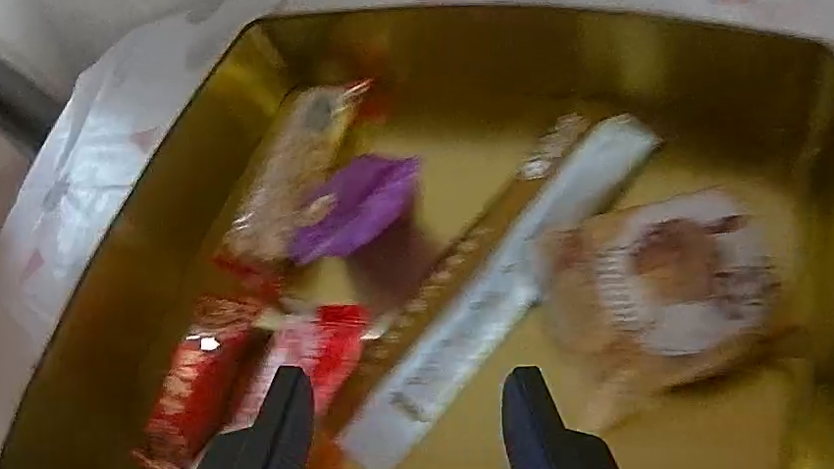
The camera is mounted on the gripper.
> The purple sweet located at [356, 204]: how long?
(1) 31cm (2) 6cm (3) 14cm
(2) 6cm
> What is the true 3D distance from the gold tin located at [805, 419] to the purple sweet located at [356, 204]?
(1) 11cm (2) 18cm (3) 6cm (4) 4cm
(2) 18cm
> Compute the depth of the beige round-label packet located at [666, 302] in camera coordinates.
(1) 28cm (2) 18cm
(2) 18cm
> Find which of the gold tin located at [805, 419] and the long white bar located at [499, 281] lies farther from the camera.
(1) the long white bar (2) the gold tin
(1) the long white bar
